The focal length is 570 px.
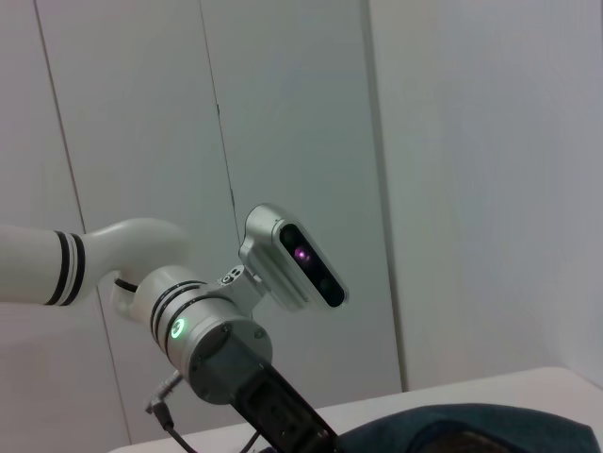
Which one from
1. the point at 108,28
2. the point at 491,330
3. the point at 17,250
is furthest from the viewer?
the point at 108,28

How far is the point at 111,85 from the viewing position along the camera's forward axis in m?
1.317

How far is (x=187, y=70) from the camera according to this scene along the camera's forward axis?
4.319 ft

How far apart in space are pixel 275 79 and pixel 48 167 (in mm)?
569

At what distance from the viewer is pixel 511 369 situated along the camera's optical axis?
853mm

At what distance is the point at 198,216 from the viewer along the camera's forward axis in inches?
54.38

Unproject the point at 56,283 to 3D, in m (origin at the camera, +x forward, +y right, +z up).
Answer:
(0.416, -0.182, -0.040)

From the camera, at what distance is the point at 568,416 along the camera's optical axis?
623 mm

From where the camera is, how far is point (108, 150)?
52.93 inches

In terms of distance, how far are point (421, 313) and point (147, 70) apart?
0.822 m

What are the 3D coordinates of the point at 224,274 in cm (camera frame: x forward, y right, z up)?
(141.0, -20.6, -11.2)

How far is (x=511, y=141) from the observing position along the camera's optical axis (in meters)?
0.732

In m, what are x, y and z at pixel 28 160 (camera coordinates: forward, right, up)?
(1.342, -0.650, 0.158)

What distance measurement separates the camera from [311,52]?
131.7 cm

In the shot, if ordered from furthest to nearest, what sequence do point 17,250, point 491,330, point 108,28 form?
point 108,28, point 491,330, point 17,250

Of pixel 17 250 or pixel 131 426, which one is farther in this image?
pixel 131 426

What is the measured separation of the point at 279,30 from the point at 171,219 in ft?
1.667

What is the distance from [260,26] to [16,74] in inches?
22.13

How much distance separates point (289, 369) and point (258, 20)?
0.852 metres

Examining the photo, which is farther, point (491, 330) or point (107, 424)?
point (107, 424)

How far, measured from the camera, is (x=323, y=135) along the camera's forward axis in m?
1.354

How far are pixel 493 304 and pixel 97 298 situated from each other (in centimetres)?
96.0

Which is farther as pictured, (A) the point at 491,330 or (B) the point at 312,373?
(B) the point at 312,373
